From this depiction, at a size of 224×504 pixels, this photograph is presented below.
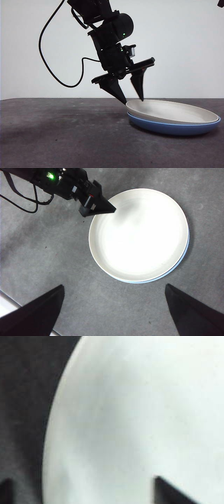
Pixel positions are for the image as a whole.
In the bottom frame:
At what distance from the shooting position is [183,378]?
7.59 inches

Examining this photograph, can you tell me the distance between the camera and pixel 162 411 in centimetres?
18.8

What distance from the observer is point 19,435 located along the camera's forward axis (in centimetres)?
16.6

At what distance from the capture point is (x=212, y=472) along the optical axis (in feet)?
0.646

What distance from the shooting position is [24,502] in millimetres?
166

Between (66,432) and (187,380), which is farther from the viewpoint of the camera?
(187,380)

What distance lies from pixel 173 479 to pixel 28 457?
0.251 feet

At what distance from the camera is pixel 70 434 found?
15.7 centimetres

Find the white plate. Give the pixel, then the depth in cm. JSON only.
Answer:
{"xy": [193, 412], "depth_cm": 19.4}

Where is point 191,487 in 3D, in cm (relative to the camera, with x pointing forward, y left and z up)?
(19.2, -4.2, -3.6)

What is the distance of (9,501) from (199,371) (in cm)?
12.7

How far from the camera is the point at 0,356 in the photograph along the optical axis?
165 mm

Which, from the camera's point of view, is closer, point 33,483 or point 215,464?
point 33,483

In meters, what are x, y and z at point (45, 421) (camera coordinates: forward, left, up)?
(0.171, 0.033, -0.001)

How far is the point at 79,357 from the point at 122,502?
2.95 inches

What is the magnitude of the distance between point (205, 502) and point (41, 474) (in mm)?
89

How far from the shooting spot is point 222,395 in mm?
201
